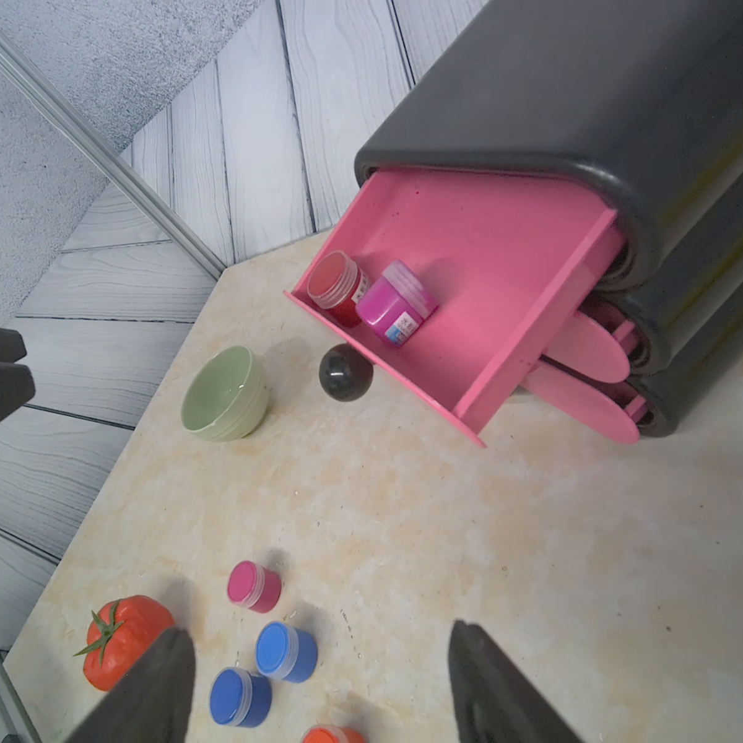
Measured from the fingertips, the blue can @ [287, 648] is 0.223 m away.
